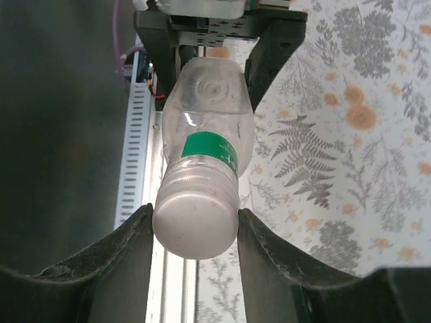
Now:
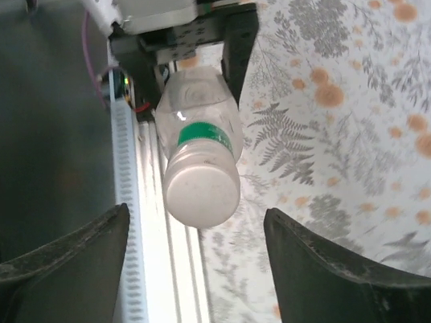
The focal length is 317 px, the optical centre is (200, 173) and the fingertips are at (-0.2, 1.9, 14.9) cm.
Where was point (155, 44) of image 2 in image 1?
[183, 24]
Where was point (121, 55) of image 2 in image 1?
[144, 29]
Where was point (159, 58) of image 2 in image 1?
[182, 38]
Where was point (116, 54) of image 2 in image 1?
[139, 27]
